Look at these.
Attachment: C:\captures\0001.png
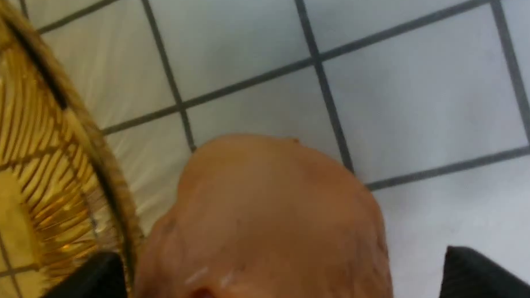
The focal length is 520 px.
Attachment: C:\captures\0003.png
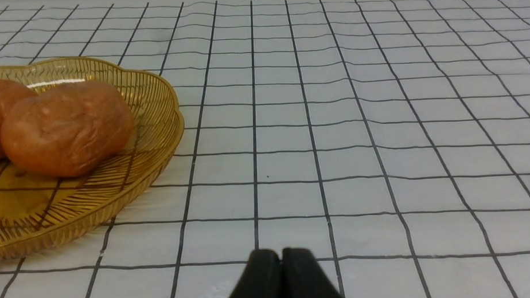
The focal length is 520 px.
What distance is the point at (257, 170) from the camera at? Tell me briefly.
Depth: 15.5 inches.
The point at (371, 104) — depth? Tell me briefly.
Close to 18.8 inches.
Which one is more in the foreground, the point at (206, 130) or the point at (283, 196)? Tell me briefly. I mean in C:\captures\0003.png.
Closer: the point at (283, 196)
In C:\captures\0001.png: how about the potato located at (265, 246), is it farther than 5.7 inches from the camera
No.
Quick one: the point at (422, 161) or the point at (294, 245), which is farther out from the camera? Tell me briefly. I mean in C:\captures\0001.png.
That's the point at (422, 161).
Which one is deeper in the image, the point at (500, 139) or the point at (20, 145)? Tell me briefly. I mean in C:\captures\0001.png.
the point at (20, 145)
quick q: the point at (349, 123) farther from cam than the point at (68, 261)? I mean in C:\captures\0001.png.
No.
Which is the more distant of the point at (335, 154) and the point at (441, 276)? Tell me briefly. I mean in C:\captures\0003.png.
The point at (335, 154) sits farther back.
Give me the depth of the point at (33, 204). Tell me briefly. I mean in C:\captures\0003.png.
It's about 14.4 inches away.
